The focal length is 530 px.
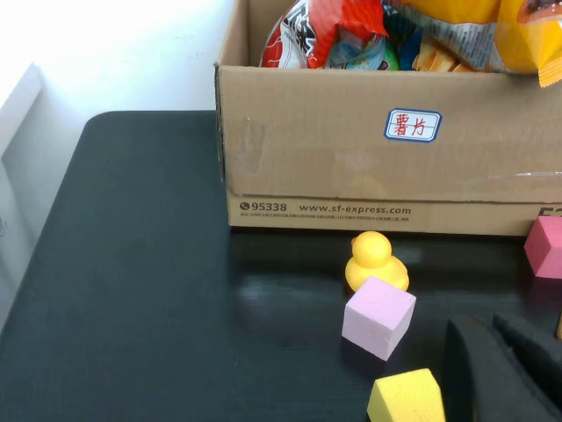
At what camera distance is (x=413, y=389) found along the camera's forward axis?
32.1 cm

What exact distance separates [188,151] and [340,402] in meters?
0.334

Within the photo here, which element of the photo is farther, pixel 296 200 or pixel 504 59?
pixel 296 200

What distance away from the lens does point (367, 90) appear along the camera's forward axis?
0.383 m

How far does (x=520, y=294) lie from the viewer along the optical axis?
42.7 centimetres

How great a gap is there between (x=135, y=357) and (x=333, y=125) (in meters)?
0.222

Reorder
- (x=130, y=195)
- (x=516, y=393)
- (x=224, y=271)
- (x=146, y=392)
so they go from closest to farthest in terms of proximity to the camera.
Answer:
(x=516, y=393), (x=146, y=392), (x=224, y=271), (x=130, y=195)

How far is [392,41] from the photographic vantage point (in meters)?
0.487

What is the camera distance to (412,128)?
1.319 ft

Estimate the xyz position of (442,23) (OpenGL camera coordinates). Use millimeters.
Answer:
(124, 148, -405)

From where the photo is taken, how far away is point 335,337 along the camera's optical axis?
39.2 centimetres

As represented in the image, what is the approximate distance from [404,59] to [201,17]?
0.773ft

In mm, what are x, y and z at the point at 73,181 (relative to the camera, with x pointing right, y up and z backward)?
(-207, 38, -541)

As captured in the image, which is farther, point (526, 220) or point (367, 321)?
point (526, 220)

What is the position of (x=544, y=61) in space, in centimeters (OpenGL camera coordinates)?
(16.1, 9.5, -32.2)

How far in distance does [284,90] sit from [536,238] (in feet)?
0.807

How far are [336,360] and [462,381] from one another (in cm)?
29.8

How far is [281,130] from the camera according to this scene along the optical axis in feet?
1.334

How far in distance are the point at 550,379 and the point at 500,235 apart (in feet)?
1.389

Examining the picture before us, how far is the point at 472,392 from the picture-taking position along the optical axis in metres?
0.084

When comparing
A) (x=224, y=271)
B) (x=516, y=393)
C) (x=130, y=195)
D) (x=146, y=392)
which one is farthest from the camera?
(x=130, y=195)

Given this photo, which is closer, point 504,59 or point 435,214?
point 504,59

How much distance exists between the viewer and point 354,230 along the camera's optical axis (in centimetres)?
48.3
